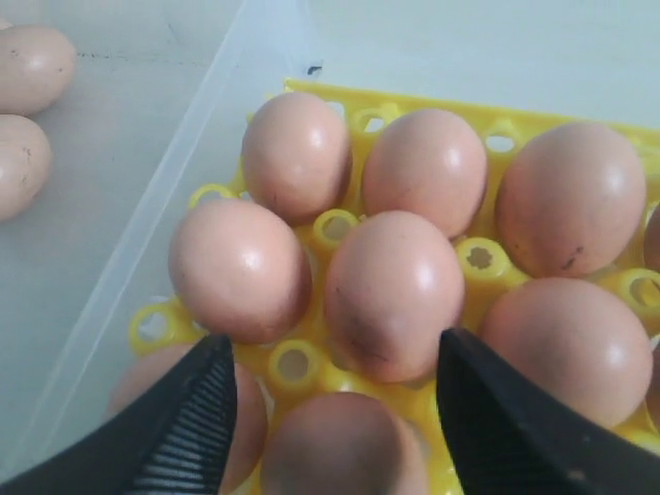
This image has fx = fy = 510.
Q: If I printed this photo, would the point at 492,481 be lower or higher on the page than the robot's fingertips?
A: Lower.
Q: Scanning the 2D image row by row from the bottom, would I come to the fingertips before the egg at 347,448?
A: No.
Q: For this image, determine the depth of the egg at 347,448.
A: 11.4 centimeters.
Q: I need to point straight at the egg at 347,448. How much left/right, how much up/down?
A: Right by 0.2 centimeters and down by 1.3 centimeters.
